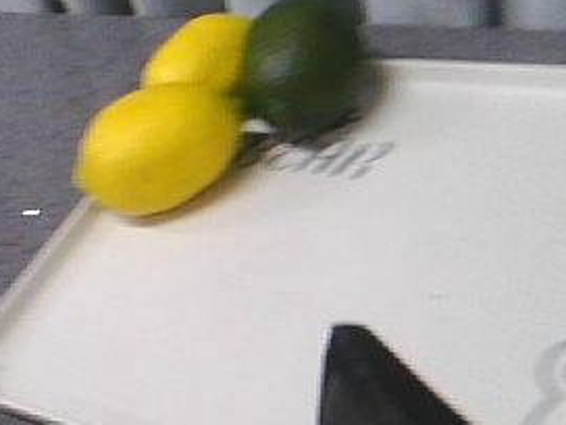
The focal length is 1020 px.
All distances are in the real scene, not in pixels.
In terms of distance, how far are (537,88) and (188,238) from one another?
0.195 meters

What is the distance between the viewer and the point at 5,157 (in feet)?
2.071

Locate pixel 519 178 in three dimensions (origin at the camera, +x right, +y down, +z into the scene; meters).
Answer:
(0.110, -0.017, 0.509)

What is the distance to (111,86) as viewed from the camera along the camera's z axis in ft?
2.172

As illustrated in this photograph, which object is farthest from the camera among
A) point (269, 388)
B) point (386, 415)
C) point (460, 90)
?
point (460, 90)

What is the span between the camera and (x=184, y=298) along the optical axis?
1.636 feet

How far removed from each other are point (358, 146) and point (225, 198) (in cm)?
7.5

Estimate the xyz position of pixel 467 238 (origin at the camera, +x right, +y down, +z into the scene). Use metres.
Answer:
(0.082, 0.011, 0.488)

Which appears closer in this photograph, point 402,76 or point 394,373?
point 394,373

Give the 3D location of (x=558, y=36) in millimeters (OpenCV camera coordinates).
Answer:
(149, -97, 589)

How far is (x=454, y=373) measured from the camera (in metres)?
0.434

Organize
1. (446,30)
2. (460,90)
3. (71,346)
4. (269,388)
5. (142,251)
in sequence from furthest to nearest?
(446,30) → (460,90) → (142,251) → (71,346) → (269,388)

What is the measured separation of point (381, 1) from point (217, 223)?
0.199 meters

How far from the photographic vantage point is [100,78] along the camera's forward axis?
0.671 meters

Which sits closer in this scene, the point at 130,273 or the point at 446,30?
the point at 130,273

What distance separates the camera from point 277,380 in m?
0.450

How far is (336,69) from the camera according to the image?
0.541 m

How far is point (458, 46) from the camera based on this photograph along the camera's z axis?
1.972ft

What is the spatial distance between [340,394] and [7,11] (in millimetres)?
730

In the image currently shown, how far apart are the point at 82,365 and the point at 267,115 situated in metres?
0.163

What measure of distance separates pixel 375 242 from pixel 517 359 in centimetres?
9.2

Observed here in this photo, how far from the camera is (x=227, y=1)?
691mm

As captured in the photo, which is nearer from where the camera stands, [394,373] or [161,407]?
[394,373]
